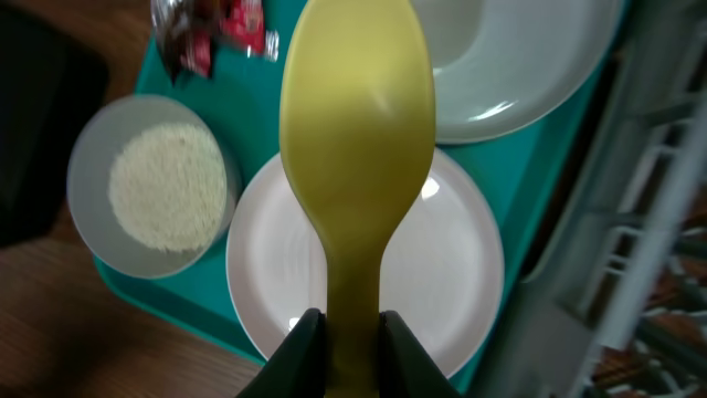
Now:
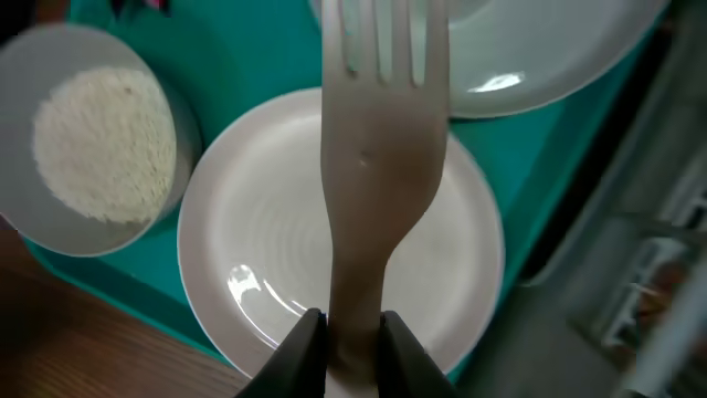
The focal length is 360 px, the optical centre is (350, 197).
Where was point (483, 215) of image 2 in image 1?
[482, 223]
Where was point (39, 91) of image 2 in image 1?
[115, 147]
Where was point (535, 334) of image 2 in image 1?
[535, 321]
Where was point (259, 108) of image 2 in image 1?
hidden
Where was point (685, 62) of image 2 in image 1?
[631, 85]
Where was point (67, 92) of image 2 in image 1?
[135, 147]
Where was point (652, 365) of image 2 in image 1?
[617, 325]
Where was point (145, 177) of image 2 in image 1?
[197, 211]
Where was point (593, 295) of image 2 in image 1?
[576, 280]
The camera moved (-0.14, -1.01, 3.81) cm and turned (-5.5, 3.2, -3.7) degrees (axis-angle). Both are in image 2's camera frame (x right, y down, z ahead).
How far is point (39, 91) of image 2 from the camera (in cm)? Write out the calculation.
Same point in image 1: (115, 147)
Lens distortion: small
Corrected for the turn = (115, 147) rotated by (5.5, -3.2, 3.7) degrees = (85, 92)
Shift in x = 85 − 39 = 46 px
Pixels from centre = 85 − 350 = -265 px
Depth = (focal length × move right − pixels from centre × move ahead) / shift = (360 × (-0.14) − (-265) × 3.81) / 46 = (-50.4 − (-1009.65)) / 46 = 959.25 / 46 = 20.9 cm
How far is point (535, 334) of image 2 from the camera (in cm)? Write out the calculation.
Same point in image 1: (535, 321)
Lens distortion: small
Corrected for the turn = (535, 321) rotated by (5.5, -3.2, 3.7) degrees = (499, 291)
Shift in y = 291 − 334 = -43 px
Pixels from centre = 291 − 197 = 94 px
Depth = (focal length × move down − pixels from centre × move ahead) / shift = (360 × (-1.01) − 94 × 3.81) / (-43) = (-363.6 − 358.14) / (-43) = -721.74 / (-43) = 16.8 cm
